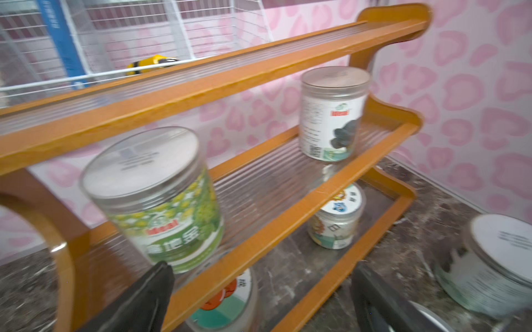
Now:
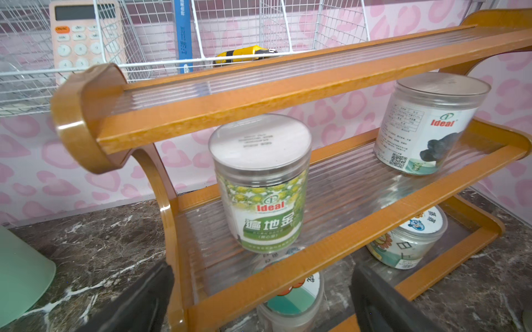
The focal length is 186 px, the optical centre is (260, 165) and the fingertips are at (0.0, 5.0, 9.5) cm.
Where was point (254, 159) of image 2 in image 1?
[129, 183]
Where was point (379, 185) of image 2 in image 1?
[300, 177]
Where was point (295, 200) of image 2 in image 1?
[192, 214]
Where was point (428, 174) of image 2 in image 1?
[342, 159]
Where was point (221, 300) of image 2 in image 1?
out of view
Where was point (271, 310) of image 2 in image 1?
[202, 328]
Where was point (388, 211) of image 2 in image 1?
[304, 202]
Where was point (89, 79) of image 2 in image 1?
out of view
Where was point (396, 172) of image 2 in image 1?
[316, 162]
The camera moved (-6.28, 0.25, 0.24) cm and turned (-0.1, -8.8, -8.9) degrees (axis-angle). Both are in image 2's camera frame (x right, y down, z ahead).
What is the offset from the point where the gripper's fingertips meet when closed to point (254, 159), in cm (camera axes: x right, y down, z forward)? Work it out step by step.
Same point in image 1: (129, 183)
Lens distortion: small
With the camera's turn undone = (129, 183) rotated by (0.1, 8.8, 8.9) degrees = (167, 165)
Shift in x = 167 - 254 = -87 px
Pixels from centre = 167 - 260 = -93 px
Depth = (focal length * move right - pixels from centre * move ahead) / shift = (186 * (-6.28) - (-93) * 0.24) / (-87) = (-1168.08 - (-22.32)) / (-87) = -1145.76 / (-87) = 13.2 cm
Right of the camera = (x - centre x) * depth / focal length = (254 - 260) * 13.2 / 186 = -0.4 cm
Down from the camera = (y - centre y) * depth / focal length = (159 - 165) * 13.2 / 186 = -0.4 cm
From the fingertips = (right, down, depth) - fingertips = (-0.4, -0.4, 13.2) - (0.0, 5.0, 9.5) = (-0.4, -5.4, 3.7) cm
Between the fingers? no
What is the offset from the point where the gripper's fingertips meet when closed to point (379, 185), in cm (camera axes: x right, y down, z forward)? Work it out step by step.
Same point in image 1: (300, 177)
Lens distortion: small
With the camera's turn undone = (300, 177) rotated by (0.1, 8.8, 8.9) degrees = (329, 186)
Shift in x = 329 - 379 = -50 px
Pixels from centre = 329 - 260 = 69 px
Depth = (focal length * move right - pixels from centre * move ahead) / shift = (186 * (-6.28) - 69 * 0.24) / (-50) = (-1168.08 - 16.56) / (-50) = -1184.64 / (-50) = 23.7 cm
Right of the camera ≈ 15.2 cm
Down from the camera ≈ 2.4 cm
From the fingertips = (right, down, depth) - fingertips = (15.2, 2.4, 23.7) - (0.0, 5.0, 9.5) = (15.2, -2.6, 14.2) cm
Between the fingers? no
